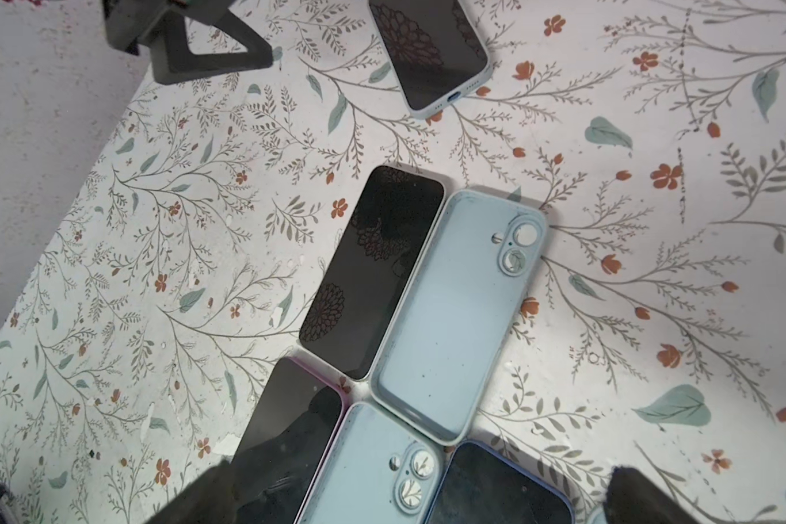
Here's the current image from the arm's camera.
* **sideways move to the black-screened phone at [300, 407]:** 8.7 centimeters to the left
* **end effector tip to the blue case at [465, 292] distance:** 17.5 centimeters
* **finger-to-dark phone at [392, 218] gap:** 21.8 centimeters
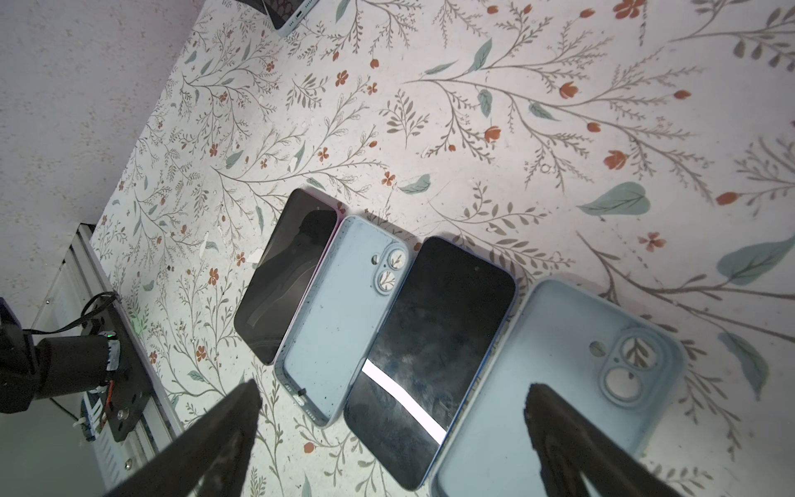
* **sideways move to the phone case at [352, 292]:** 3.3 centimeters to the left
